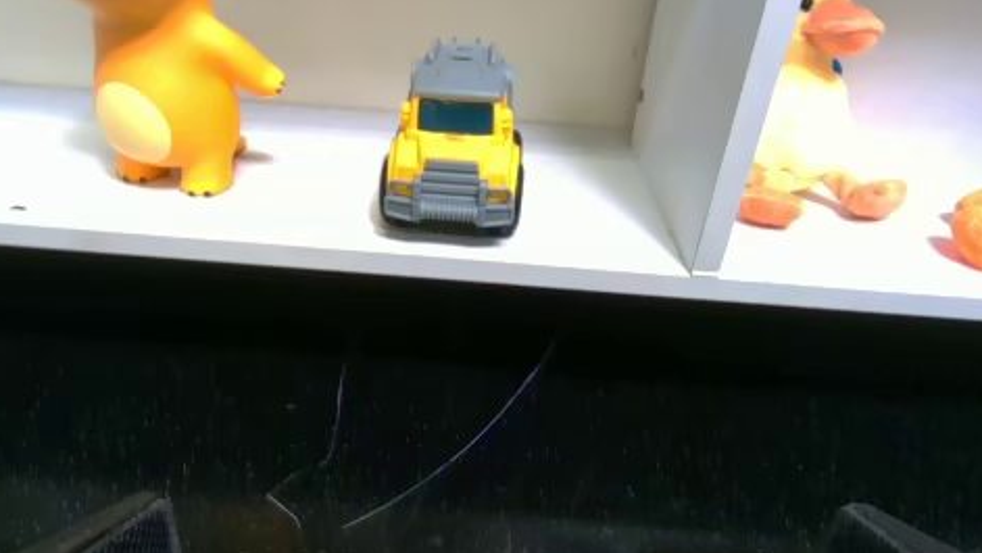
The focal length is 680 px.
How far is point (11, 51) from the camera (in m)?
0.448
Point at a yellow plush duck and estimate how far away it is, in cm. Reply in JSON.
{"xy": [803, 153], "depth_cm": 33.2}
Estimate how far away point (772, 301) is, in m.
0.299
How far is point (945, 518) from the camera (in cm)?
30.9
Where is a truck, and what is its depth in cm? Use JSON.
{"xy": [453, 172], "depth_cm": 28.0}
